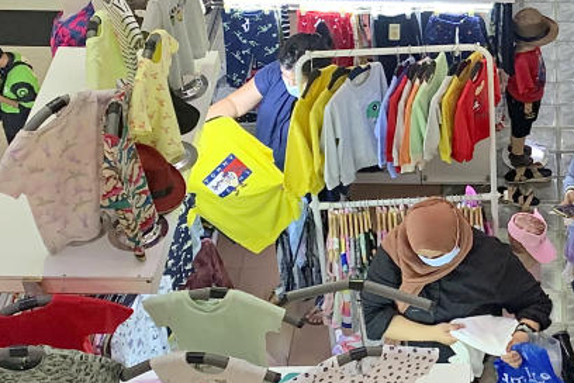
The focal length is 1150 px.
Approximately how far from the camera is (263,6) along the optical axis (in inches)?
206

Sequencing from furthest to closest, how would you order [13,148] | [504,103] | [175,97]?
[504,103], [175,97], [13,148]

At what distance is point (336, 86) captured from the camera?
5.22m

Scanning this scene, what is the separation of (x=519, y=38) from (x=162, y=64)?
3120 millimetres

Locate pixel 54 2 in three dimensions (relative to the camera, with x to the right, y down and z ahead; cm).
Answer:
(-211, -173, 1076)

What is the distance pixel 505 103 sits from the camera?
258 inches

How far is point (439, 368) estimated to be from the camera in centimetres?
349

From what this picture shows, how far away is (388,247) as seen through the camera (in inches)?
180

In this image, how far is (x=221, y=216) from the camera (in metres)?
5.10

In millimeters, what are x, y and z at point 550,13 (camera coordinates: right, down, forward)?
(1870, -1265, 7993)

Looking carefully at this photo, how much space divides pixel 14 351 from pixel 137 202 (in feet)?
2.05

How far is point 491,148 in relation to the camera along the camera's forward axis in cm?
544

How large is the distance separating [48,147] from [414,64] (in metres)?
2.28

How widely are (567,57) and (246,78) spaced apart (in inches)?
118

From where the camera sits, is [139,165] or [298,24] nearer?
[139,165]

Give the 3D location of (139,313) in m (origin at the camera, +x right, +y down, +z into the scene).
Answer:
(-0.59, 0.49, 4.83)

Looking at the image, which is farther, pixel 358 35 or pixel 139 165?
pixel 358 35

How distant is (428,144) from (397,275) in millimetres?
1003

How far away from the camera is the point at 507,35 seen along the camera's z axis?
5.93m

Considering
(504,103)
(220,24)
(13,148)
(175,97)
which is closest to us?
(13,148)

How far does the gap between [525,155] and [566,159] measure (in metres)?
0.33

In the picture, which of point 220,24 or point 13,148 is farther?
point 220,24

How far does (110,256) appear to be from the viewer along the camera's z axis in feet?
12.0
